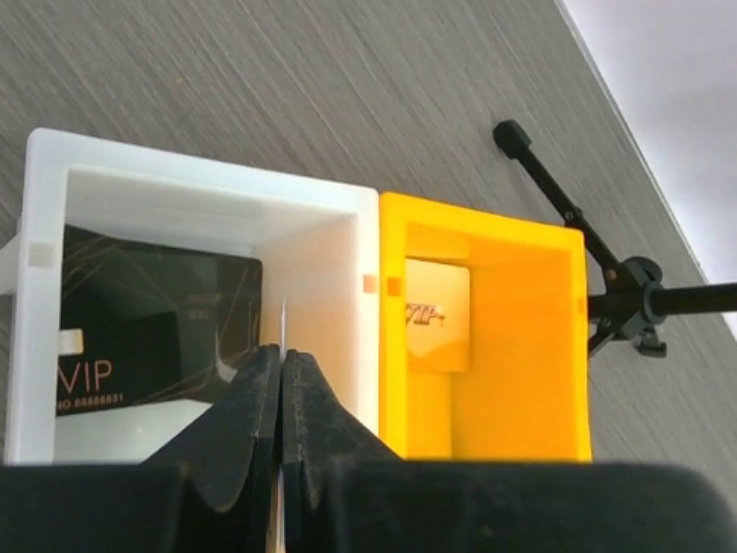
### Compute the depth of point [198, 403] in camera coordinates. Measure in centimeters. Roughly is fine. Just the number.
26

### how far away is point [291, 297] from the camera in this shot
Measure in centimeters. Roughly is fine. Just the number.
26

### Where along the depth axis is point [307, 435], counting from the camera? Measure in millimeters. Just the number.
95

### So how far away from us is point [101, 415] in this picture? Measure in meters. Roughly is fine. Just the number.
0.24

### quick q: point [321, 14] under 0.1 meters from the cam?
Nope

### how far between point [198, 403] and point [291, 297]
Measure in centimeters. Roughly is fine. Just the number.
6

